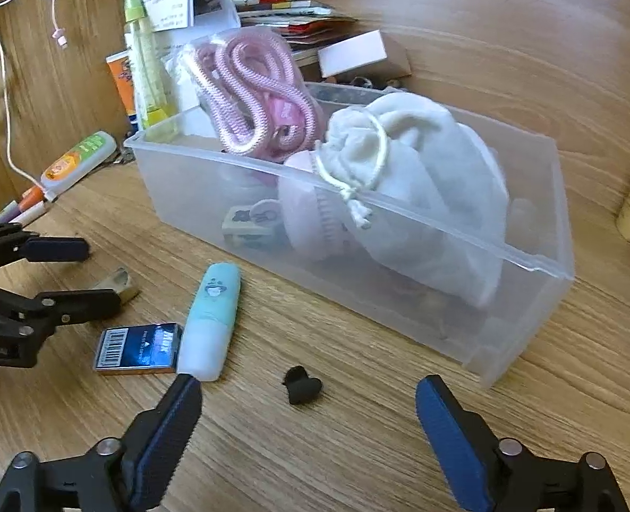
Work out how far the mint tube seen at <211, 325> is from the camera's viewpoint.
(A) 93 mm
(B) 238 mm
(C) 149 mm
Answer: (C) 149 mm
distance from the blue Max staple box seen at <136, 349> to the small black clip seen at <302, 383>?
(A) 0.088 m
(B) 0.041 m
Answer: (A) 0.088 m
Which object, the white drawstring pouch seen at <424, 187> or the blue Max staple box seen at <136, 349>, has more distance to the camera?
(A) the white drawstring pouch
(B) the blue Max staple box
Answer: (B) the blue Max staple box
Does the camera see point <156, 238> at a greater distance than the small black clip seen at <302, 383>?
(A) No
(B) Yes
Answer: (B) Yes
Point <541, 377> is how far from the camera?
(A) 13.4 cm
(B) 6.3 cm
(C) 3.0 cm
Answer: (A) 13.4 cm
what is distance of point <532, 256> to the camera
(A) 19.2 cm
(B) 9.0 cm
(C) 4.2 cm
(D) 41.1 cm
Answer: (B) 9.0 cm
